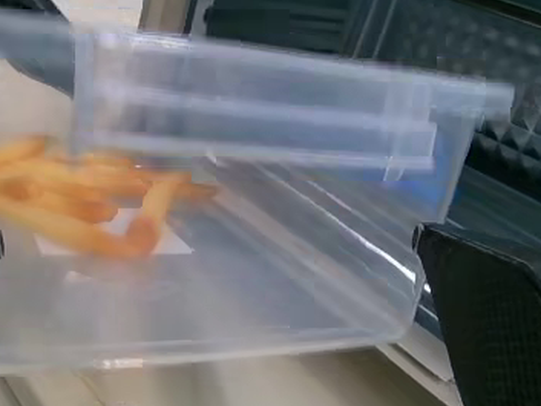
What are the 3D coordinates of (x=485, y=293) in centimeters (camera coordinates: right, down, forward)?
(2.8, 1.2, 8.5)

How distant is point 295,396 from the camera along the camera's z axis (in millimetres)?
255

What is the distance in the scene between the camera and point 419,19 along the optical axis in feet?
1.338

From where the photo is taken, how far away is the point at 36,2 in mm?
239

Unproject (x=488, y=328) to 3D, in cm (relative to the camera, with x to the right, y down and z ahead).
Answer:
(2.8, 1.6, 8.3)

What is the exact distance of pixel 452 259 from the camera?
0.308 ft

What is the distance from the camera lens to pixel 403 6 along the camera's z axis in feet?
1.350

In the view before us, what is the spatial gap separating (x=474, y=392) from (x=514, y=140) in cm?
33.9

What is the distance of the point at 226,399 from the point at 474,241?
0.175 meters

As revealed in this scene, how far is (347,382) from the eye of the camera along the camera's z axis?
0.271 meters

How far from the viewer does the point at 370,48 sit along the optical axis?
43.7 centimetres

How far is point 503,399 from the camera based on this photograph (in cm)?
7.9

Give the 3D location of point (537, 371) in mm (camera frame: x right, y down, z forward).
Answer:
(30, 19, 73)

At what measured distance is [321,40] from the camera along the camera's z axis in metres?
0.419
